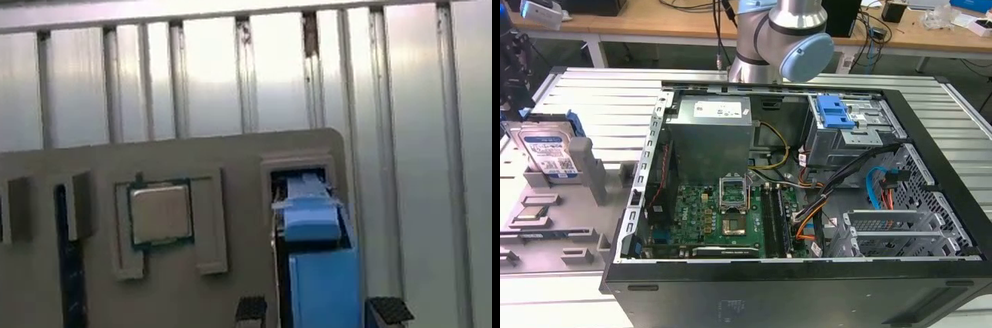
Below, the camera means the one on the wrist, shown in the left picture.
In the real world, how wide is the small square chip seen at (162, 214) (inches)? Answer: 1.3in.
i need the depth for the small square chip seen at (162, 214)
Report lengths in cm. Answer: 30.5cm.
